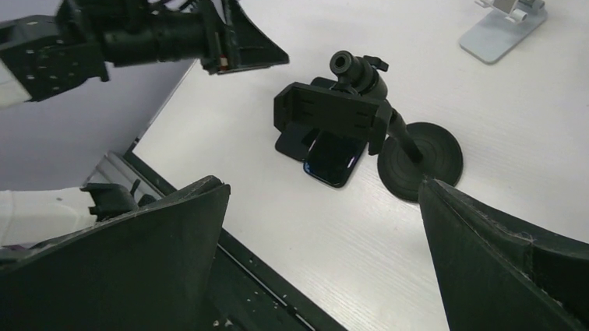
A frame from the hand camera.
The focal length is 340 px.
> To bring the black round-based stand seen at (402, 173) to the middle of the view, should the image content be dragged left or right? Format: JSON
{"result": "left"}
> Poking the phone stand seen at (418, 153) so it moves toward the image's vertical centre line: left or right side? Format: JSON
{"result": "right"}
